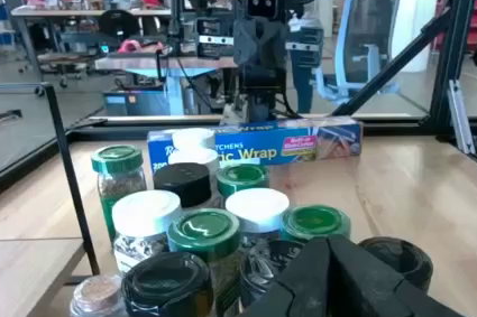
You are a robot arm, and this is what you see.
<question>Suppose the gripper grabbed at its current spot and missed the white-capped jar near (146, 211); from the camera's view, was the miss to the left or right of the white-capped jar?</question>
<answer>right</answer>
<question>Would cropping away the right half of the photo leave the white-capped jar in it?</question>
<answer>yes</answer>
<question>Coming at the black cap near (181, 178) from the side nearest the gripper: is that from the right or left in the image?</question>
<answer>right</answer>
